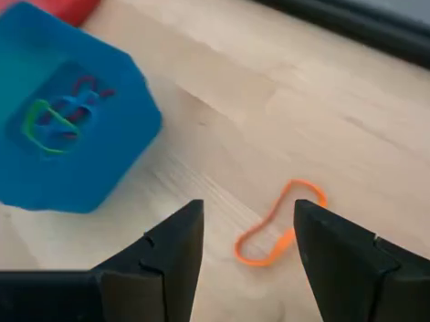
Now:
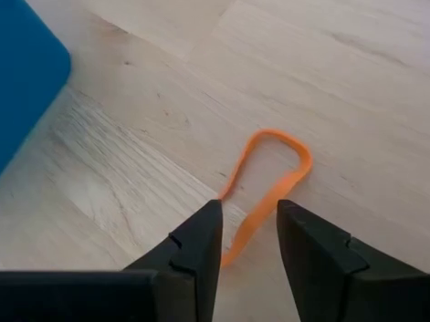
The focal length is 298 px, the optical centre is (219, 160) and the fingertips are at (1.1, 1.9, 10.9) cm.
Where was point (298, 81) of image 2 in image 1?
[320, 148]
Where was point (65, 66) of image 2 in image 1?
[158, 122]
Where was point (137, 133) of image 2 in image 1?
[207, 173]
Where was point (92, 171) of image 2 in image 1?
[175, 196]
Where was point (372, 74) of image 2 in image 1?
[372, 148]
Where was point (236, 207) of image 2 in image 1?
[275, 229]
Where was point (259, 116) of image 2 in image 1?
[292, 169]
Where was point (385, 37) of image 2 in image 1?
[382, 123]
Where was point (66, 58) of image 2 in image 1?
[159, 117]
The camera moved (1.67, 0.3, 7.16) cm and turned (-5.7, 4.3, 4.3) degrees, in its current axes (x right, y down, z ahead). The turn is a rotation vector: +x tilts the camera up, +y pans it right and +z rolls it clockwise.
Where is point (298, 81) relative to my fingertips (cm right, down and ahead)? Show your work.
Same point in image 1: (320, 148)
Lens distortion: small
With the camera's turn undone = (320, 148) rotated by (5.7, -4.3, -4.3) degrees = (294, 112)
Parallax in y = 112 - 81 = 31 px
Pixels from centre = 112 - 160 = -48 px
Depth = (focal length * move down - pixels from centre * move ahead) / parallax = (298 * 0.3 - (-48) * 7.16) / 31 = (89.4 - (-343.68)) / 31 = 433.08 / 31 = 14.0 cm
Right of the camera = (x - centre x) * depth / focal length = (298 - 219) * 14.0 / 298 = 3.7 cm
Down from the camera = (y - centre y) * depth / focal length = (81 - 160) * 14.0 / 298 = -3.7 cm
From the fingertips = (right, down, depth) - fingertips = (3.7, -3.7, 14.0) - (1.1, 1.9, 10.9) = (2.6, -5.6, 3.1) cm
Between the fingers? no
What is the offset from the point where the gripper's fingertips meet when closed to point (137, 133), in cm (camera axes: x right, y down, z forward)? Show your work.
Same point in image 1: (207, 173)
Lens distortion: small
With the camera's turn undone = (207, 173) rotated by (5.7, -4.3, -4.3) degrees = (184, 145)
Parallax in x = 184 - 137 = 47 px
Pixels from centre = 184 - 219 = -35 px
Depth = (focal length * move right - pixels from centre * move ahead) / parallax = (298 * 1.67 - (-35) * 7.16) / 47 = (497.66 - (-250.6)) / 47 = 748.26 / 47 = 15.9 cm
Right of the camera = (x - centre x) * depth / focal length = (137 - 219) * 15.9 / 298 = -4.4 cm
Down from the camera = (y - centre y) * depth / focal length = (133 - 160) * 15.9 / 298 = -1.4 cm
From the fingertips = (right, down, depth) - fingertips = (-4.4, -1.4, 15.9) - (1.1, 1.9, 10.9) = (-5.5, -3.3, 5.0) cm
Between the fingers? no
